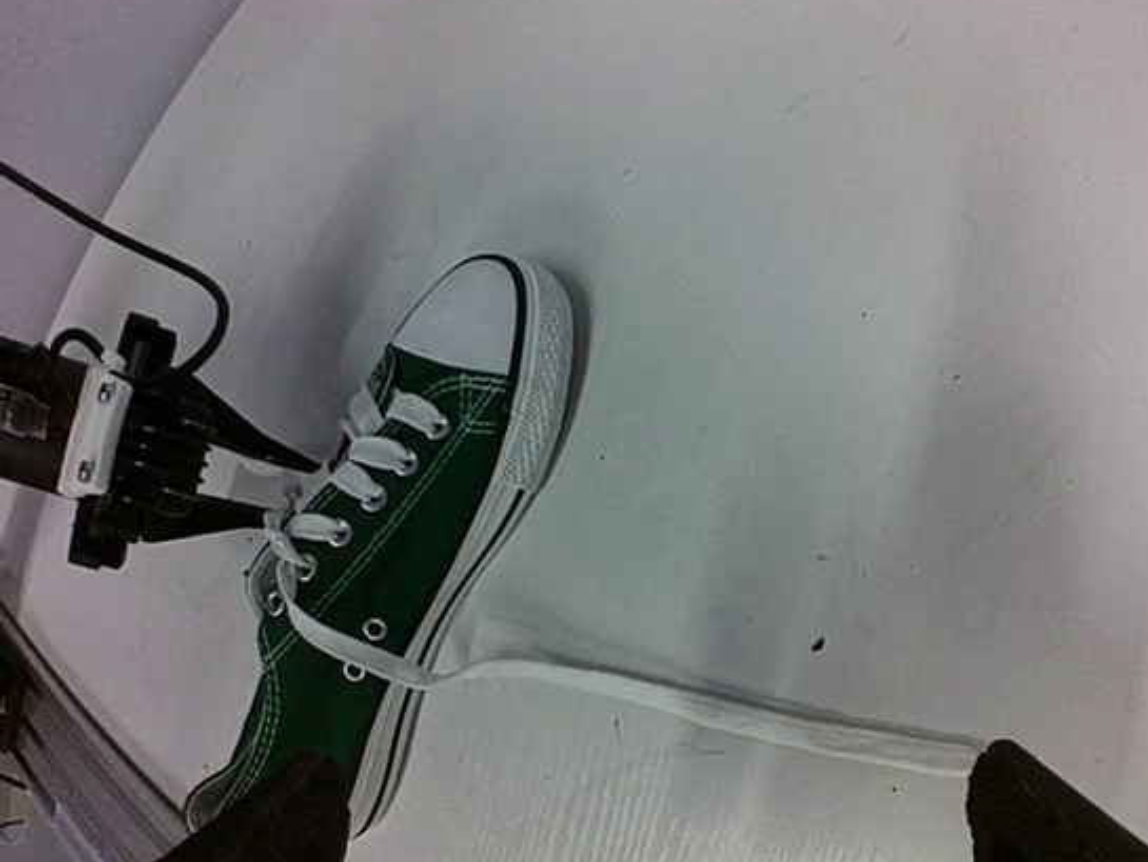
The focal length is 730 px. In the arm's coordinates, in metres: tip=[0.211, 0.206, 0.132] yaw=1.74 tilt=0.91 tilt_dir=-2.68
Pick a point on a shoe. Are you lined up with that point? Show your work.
Shoe: pixel (359, 582)
Spot straight below the gripper: (812, 743)
Offset right in the picture ≈ -0.143 m
Offset up in the picture ≈ 0.051 m
Picture right, in the arm's axes = (cos(yaw), sin(yaw)) = (cos(1.74), sin(1.74)) = (-0.168, 0.986)
Picture up, in the arm's axes = (-sin(yaw), cos(yaw)) = (-0.986, -0.168)
Move = offset right × picture right + offset up × picture up = -0.143 × (-0.168, 0.986) + 0.051 × (-0.986, -0.168) = (-0.026, -0.150) m
New position = tip + move = (0.211, 0.206) + (-0.026, -0.150) = (0.185, 0.056) m
Distance to move = √((-0.026)² + (-0.150)²) = 0.152 m
Lined up (within 0.02 m)? 0.152 ≥ 0.02, so no
